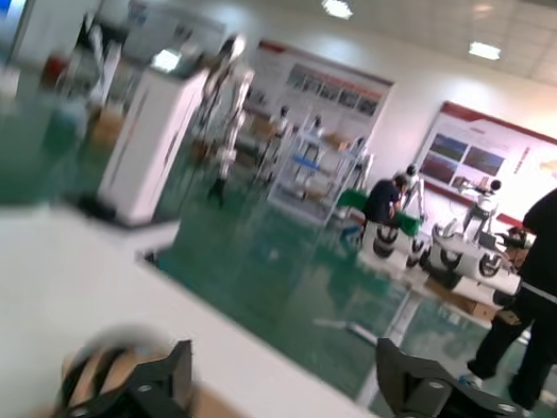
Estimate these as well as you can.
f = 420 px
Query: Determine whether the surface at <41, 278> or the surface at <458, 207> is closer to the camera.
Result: the surface at <41, 278>
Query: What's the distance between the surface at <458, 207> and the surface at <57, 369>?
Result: about 6.36 meters
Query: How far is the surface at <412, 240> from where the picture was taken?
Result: about 1.82 meters
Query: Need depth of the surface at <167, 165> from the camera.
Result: about 2.40 meters
